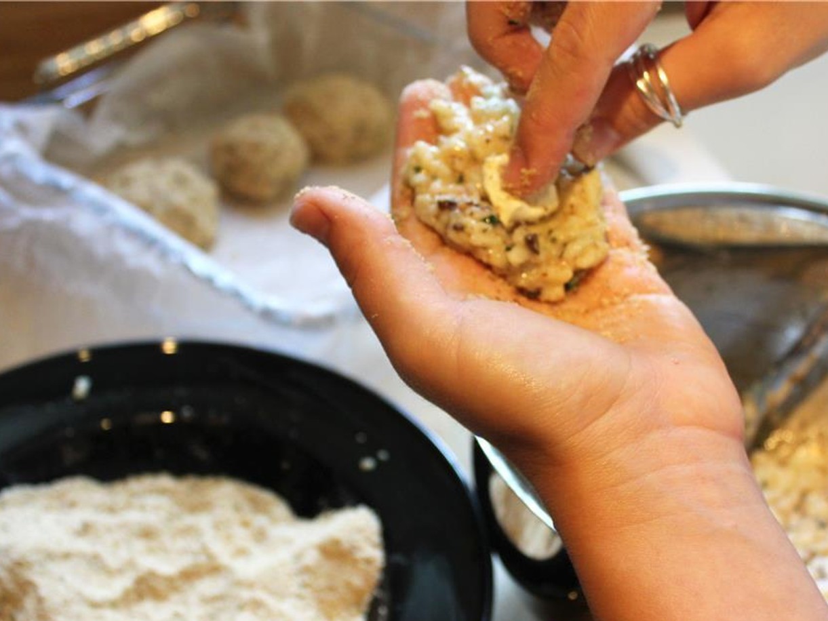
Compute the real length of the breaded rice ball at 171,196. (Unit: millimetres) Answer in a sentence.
From one end to the other, the breaded rice ball at 171,196 is roughly 41 millimetres.
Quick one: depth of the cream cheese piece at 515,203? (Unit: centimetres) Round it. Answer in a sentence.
From the viewpoint of this photo, the cream cheese piece at 515,203 is 34 centimetres away.
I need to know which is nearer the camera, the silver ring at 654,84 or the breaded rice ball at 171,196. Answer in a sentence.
Looking at the silver ring at 654,84 and the breaded rice ball at 171,196, the camera sits closer to the silver ring.
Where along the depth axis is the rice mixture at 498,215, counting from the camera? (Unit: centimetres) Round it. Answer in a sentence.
The camera sees the rice mixture at 498,215 at a depth of 34 centimetres.
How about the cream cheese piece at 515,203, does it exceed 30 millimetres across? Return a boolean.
false
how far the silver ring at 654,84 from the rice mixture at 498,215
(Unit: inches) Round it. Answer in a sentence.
A string stretched from the silver ring at 654,84 to the rice mixture at 498,215 would measure 2 inches.
